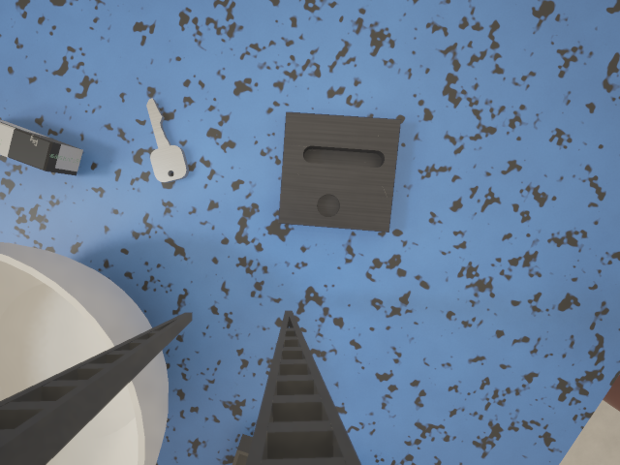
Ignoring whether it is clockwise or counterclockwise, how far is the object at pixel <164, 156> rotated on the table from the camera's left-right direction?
77°.
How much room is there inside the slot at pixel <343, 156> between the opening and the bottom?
0.7 cm.
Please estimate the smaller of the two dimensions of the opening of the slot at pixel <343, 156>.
1.0 cm.
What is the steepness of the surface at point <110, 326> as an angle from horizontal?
87°.
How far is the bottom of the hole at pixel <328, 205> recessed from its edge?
0.4 cm.
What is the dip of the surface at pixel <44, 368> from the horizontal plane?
0°.
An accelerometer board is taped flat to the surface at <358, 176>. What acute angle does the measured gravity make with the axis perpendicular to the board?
0°.
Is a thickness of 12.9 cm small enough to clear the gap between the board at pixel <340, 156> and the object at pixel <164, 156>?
No.
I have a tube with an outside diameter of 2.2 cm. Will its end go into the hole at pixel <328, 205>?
No.
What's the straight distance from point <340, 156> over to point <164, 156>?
10.8 cm.
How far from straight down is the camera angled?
5°.
